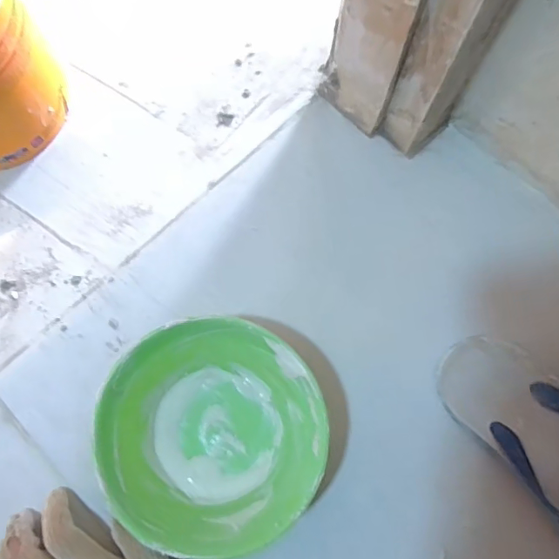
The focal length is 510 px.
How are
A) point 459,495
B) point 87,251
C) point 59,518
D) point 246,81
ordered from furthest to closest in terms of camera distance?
1. point 246,81
2. point 87,251
3. point 459,495
4. point 59,518

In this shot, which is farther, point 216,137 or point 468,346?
point 216,137

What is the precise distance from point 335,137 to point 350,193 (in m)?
0.06

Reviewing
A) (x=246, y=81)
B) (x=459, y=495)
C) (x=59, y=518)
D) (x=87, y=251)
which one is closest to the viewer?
(x=59, y=518)

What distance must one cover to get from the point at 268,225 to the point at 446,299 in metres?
0.18

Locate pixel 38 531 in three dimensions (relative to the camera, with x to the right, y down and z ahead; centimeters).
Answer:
(-19.1, 19.9, 38.7)

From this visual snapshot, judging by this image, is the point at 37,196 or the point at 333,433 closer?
the point at 333,433

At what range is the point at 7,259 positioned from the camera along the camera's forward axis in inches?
18.48

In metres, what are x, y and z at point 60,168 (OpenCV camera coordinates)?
(-0.213, -0.107, 0.492)

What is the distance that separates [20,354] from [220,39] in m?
0.36

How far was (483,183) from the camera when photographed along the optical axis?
496mm

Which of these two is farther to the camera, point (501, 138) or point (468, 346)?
point (501, 138)

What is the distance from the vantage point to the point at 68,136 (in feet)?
1.65

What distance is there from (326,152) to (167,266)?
7.41 inches

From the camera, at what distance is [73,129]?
1.658 feet

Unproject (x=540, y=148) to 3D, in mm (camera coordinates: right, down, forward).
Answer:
(217, -109, 450)

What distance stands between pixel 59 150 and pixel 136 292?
0.543 ft

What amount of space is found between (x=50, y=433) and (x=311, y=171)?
0.34m

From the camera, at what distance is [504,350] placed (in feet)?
1.43

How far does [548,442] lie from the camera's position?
41.0 centimetres

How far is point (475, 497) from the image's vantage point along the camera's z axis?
1.389 feet

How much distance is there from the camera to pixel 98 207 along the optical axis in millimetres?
483

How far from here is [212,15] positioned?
21.16 inches
